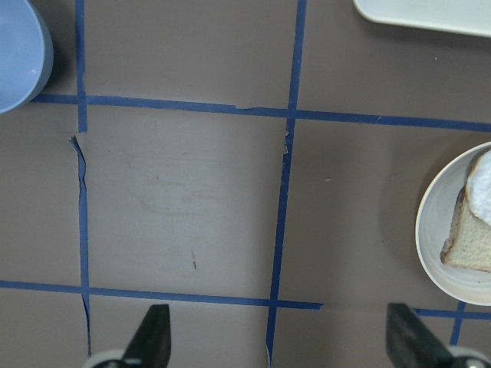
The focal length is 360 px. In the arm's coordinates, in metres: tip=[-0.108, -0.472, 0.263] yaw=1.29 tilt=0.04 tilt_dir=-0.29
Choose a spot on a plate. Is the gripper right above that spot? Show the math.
Plate: at (469, 285)
Going straight down, the gripper lands at: (259, 199)
Gap right in the image: about 0.258 m
Gap up in the image: about -0.114 m
Image right, in the arm's axes = (cos(yaw), sin(yaw)) = (cos(1.29), sin(1.29)) = (0.277, 0.961)
Image up, in the arm's axes = (-sin(yaw), cos(yaw)) = (-0.961, 0.277)
Move = gap right * image right + gap up * image up = 0.258 * (0.277, 0.961) + (-0.114) * (-0.961, 0.277) = (0.181, 0.216) m
Goal = tip + move = (-0.108, -0.472) + (0.181, 0.216) = (0.073, -0.256) m
Distance to move = sqrt(0.181^2 + 0.216^2) = 0.282 m
Lined up (within 0.02 m)? 0.282 >= 0.02, so no
